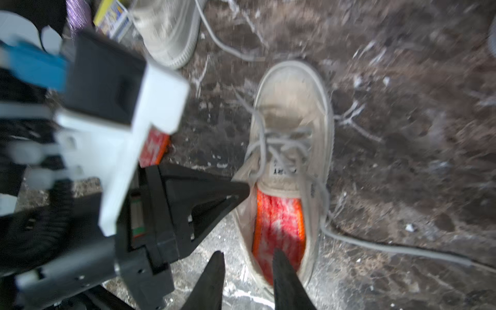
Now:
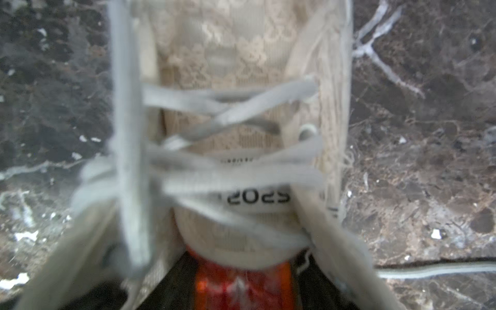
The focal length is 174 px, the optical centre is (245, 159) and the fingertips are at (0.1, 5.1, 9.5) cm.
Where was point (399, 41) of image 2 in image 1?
[365, 117]
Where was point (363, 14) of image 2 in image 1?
[346, 106]
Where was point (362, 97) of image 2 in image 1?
[347, 143]
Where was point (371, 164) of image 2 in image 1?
[357, 178]
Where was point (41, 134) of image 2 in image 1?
[197, 153]
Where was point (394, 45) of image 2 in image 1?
[363, 119]
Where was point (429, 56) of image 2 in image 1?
[384, 124]
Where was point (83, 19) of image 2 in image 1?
[224, 111]
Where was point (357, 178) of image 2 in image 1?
[349, 185]
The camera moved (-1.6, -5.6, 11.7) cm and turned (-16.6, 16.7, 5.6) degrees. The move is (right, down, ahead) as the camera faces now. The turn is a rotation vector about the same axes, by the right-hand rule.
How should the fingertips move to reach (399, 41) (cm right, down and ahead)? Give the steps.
Same point in image 1: (365, 117)
Lens distortion: small
Corrected for the turn = (365, 117) rotated by (16.6, -16.7, -5.6) degrees = (304, 59)
Shift in x = 304 - 399 = -95 px
Pixels from centre = 304 - 245 = 59 px
Depth = (focal length * move right - pixels from centre * move ahead) / shift = (174 * (-1.6) - 59 * 11.7) / (-95) = (-278.4 - 690.3) / (-95) = -968.7 / (-95) = 10.2 cm
Right of the camera ~ 9.0 cm
Down from the camera ~ -6.5 cm
Offset = (right, down, depth) - fingertips = (9.0, -6.5, 10.2) - (0.1, 5.1, 9.5) = (8.9, -11.6, 0.7) cm
Would closing now pinch that exact spot? no
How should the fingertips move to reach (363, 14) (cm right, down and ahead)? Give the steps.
Same point in image 1: (346, 106)
Lens distortion: small
Corrected for the turn = (346, 106) rotated by (16.6, -16.7, -5.6) degrees = (288, 46)
Shift in x = 288 - 363 = -75 px
Pixels from centre = 288 - 245 = 43 px
Depth = (focal length * move right - pixels from centre * move ahead) / shift = (174 * (-1.6) - 43 * 11.7) / (-75) = (-278.4 - 503.1) / (-75) = -781.5 / (-75) = 10.4 cm
Right of the camera ~ 7.1 cm
Down from the camera ~ -8.1 cm
Offset = (right, down, depth) - fingertips = (7.1, -8.1, 10.4) - (0.1, 5.1, 9.5) = (7.0, -13.2, 0.9) cm
Would closing now pinch that exact spot? no
